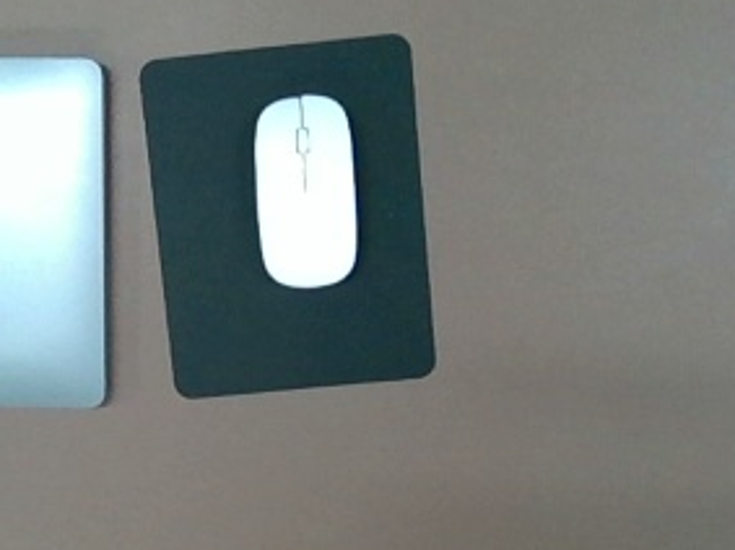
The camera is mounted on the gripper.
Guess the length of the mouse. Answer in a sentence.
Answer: It comes to about 4.6 inches.
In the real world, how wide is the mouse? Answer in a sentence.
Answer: I'd estimate 2.3 inches.
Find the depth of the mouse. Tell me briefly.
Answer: About 23.6 inches.
